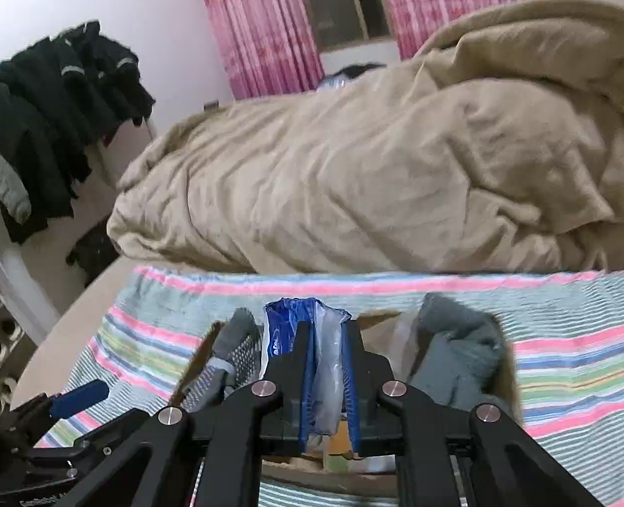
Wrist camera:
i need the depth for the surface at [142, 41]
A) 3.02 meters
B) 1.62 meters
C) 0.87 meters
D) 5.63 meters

B) 1.62 meters

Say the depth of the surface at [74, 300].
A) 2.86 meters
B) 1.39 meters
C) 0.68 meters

B) 1.39 meters

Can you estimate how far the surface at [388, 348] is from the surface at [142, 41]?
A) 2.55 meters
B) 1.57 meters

A) 2.55 meters

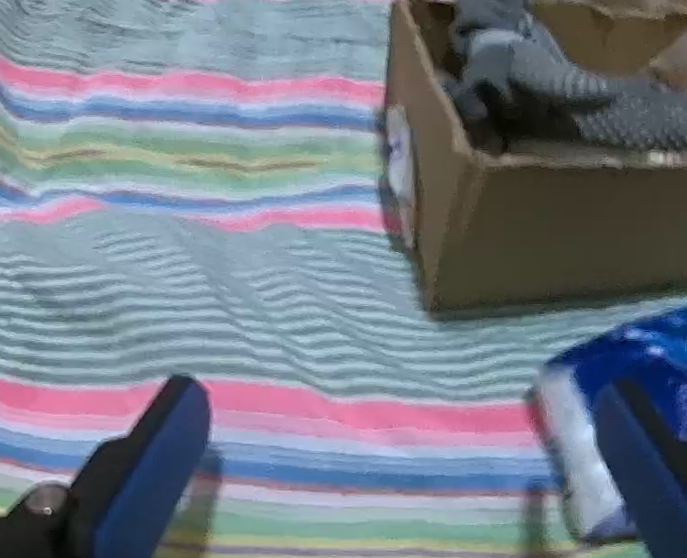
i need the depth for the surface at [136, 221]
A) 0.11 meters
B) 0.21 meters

B) 0.21 meters

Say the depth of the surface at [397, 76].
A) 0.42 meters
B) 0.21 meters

B) 0.21 meters

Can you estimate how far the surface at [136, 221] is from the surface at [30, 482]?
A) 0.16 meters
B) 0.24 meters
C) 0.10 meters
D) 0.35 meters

C) 0.10 meters

